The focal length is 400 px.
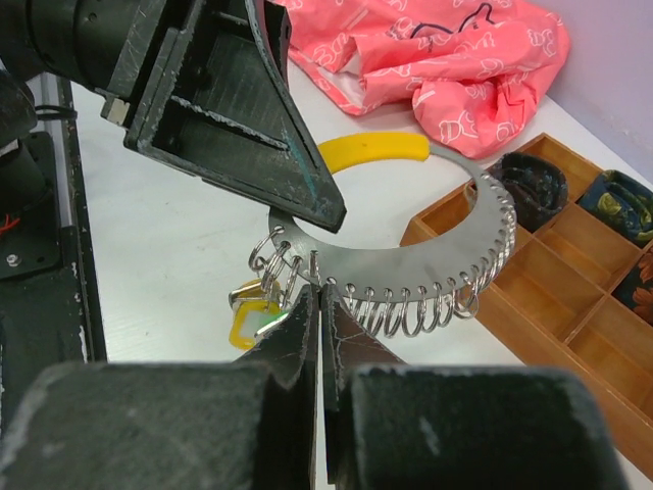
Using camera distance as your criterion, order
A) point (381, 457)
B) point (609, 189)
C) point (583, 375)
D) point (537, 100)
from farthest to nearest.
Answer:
point (537, 100) > point (609, 189) > point (583, 375) > point (381, 457)

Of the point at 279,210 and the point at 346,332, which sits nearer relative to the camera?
the point at 346,332

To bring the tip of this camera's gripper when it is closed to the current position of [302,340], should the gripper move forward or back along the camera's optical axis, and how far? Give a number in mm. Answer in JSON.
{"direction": "back", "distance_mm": 59}

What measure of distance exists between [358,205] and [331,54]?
0.968 feet

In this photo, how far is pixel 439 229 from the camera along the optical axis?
451 millimetres

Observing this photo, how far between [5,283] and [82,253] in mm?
63

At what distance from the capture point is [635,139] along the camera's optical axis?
56.6cm

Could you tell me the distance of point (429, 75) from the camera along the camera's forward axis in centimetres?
51.5

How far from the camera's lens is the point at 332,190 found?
160mm

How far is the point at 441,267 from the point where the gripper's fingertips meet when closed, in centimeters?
5.8

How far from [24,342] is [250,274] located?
191 mm

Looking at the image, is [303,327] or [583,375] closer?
[303,327]

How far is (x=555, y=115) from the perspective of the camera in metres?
0.620

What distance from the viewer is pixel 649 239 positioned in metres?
0.412

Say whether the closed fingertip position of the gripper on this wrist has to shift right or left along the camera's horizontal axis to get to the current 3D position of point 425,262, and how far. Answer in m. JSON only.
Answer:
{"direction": "right", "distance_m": 0.045}

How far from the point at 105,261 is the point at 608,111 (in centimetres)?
70.2

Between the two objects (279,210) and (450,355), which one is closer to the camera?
(279,210)

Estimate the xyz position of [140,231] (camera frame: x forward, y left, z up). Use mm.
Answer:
(402, 188, 15)

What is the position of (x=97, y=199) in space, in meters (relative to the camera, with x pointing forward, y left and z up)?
(0.419, 0.242, 0.049)

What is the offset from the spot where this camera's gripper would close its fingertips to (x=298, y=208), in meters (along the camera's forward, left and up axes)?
(0.011, 0.009, 0.032)

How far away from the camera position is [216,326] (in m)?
0.352

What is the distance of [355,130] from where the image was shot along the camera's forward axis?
539mm

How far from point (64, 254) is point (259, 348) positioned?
0.368 m

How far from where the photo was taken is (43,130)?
0.467m

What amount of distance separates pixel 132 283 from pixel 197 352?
95mm

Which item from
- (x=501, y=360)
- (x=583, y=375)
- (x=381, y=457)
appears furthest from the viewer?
(x=501, y=360)

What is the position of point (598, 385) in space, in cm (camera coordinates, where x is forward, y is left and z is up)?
(31.3, -21.6, -11.0)
